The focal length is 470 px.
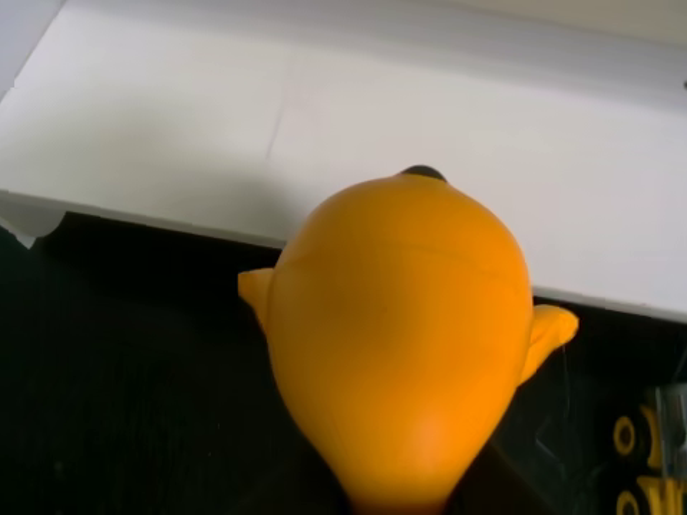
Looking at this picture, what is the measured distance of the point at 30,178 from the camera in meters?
0.260

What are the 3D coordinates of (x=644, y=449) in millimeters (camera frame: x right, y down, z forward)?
(175, 112, 260)

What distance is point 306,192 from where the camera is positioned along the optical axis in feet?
0.840

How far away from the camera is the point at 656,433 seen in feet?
0.842

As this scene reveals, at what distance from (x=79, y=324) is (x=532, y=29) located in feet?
1.209

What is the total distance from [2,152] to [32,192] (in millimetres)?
36

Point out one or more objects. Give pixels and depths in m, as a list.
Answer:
- orange toy (398,343): 0.065 m
- counter (88,373): 0.309 m

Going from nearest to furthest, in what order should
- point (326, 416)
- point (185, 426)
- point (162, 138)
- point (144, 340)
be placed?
point (326, 416) < point (162, 138) < point (185, 426) < point (144, 340)

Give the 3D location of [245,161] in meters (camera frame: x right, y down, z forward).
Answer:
(-0.054, -0.054, 0.265)

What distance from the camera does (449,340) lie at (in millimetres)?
65

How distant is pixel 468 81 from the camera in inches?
11.41

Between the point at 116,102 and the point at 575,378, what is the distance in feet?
1.121

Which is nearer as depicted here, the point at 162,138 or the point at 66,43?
the point at 162,138

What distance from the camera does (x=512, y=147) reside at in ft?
0.882

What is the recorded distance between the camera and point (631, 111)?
0.280 m

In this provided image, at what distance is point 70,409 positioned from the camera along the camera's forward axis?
300 mm

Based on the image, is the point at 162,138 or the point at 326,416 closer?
the point at 326,416

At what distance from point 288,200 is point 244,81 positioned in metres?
0.091
